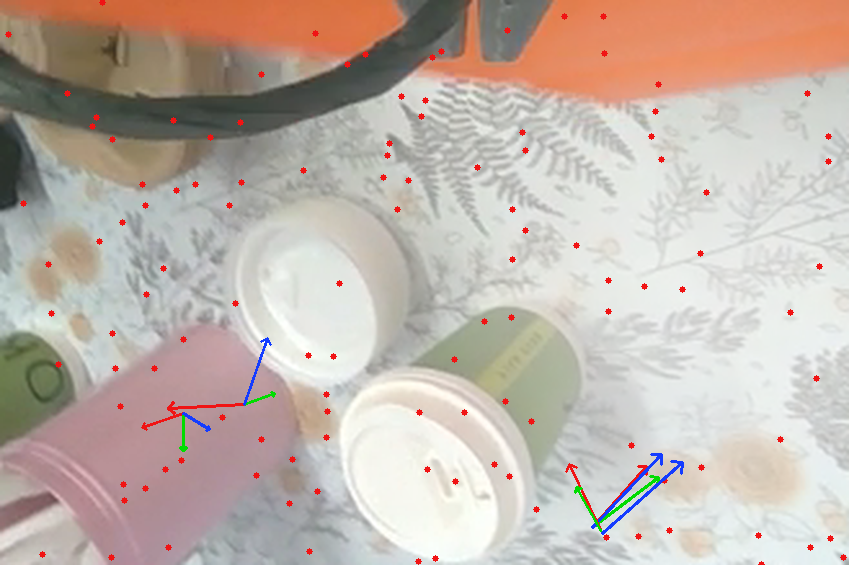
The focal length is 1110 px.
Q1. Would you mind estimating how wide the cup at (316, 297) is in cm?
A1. 9.2 cm

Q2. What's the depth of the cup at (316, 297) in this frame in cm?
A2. 56.4 cm

